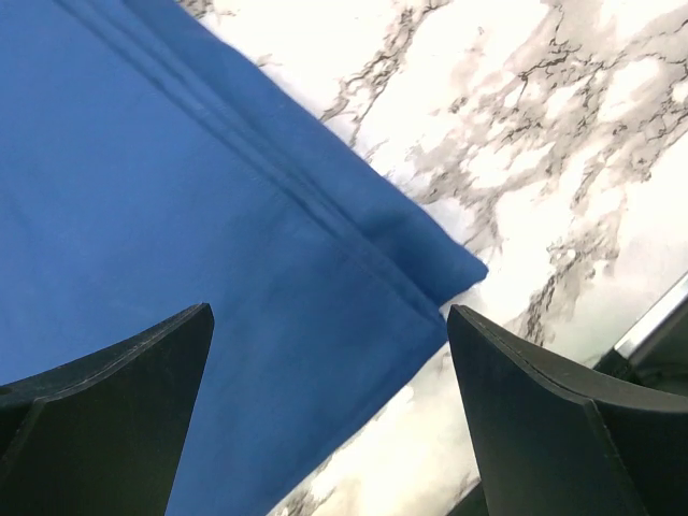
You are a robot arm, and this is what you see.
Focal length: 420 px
From where the camera sits, does the spot at (113, 29) lie nearer than the spot at (648, 344)?
=> yes
Find the real distance, not the image one, between the spot at (47, 329) and the spot at (267, 92).
=> roughly 0.153 meters
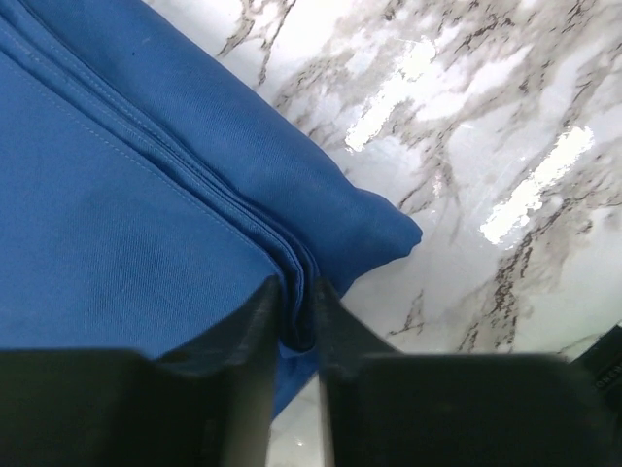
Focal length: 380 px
Find the real distance, not the image one, between the spot at (171, 257) and the spot at (176, 311).
=> roughly 0.021 meters
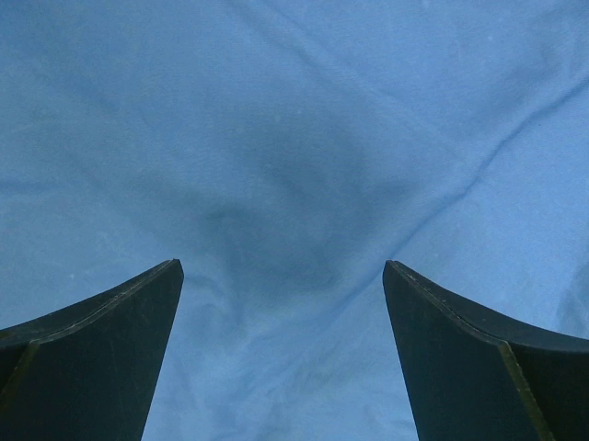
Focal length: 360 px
Find the real distance, not the image one, between the spot at (539, 184) and the spot at (88, 199).
=> roughly 0.247 meters
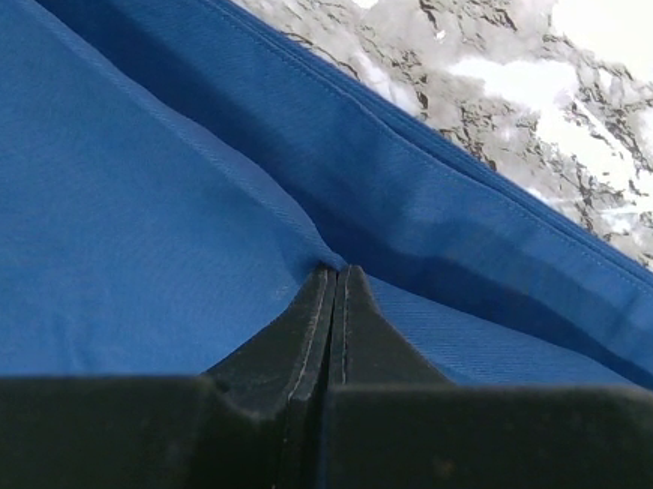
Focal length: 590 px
Find the real distance, not the image one, between the spot at (565, 108) and the spot at (407, 348).
=> roughly 0.125 meters
